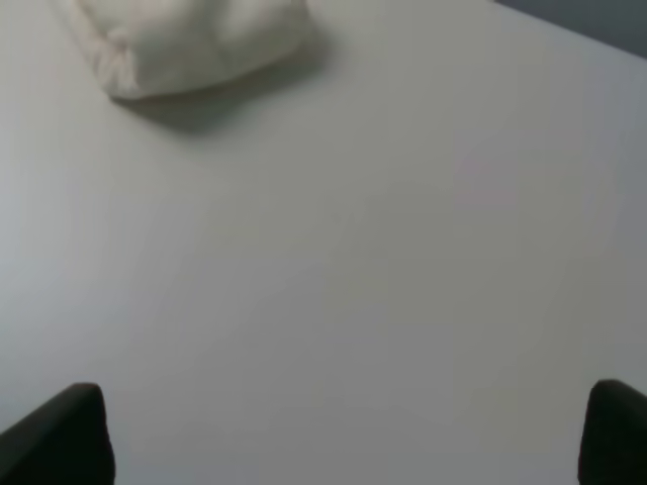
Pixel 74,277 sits 42 centimetres from the camera.
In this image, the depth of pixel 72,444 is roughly 10 centimetres.
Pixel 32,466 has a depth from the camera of 9 centimetres.
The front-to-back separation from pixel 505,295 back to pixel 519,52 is 15 centimetres.
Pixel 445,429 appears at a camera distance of 37 centimetres.
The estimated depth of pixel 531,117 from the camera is 53 centimetres.
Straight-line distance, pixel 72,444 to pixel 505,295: 37 centimetres.
